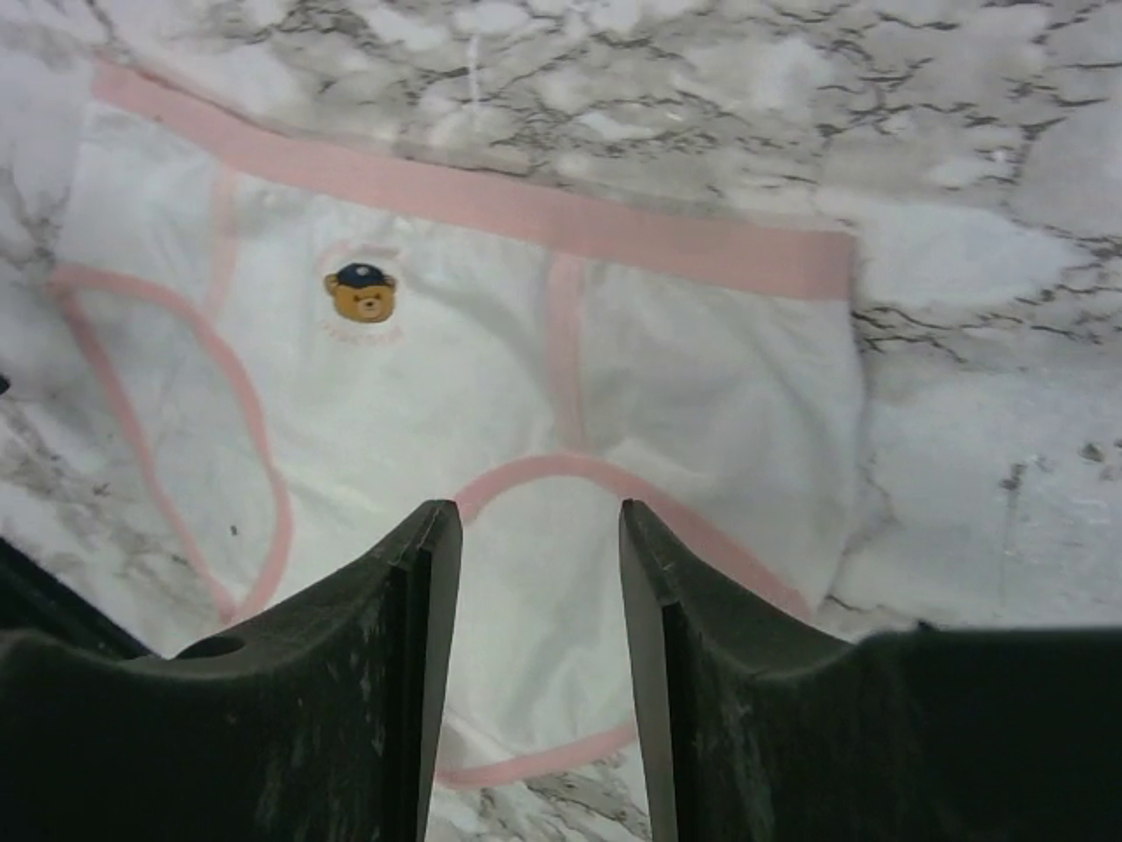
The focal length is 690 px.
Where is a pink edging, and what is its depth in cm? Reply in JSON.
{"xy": [72, 276], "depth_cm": 30.6}
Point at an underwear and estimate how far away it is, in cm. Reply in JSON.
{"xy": [333, 337], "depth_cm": 24.5}
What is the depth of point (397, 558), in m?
0.105
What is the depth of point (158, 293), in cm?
28.2
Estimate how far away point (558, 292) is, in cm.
20.2
